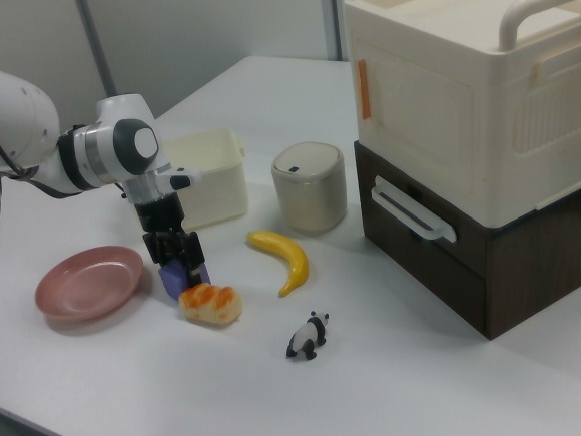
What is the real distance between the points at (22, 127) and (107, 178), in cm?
26.4
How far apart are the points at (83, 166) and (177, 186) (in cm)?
16.4
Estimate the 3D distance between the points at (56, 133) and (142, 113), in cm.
28.0
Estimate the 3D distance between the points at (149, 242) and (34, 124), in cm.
45.8
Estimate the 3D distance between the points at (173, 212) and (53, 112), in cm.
35.3
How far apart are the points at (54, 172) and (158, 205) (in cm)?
17.9
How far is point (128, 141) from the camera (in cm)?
91.6
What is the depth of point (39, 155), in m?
0.719
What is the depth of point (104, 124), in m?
0.924
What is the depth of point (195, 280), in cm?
106.4
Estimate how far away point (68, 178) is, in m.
0.923
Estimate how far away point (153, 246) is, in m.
1.122
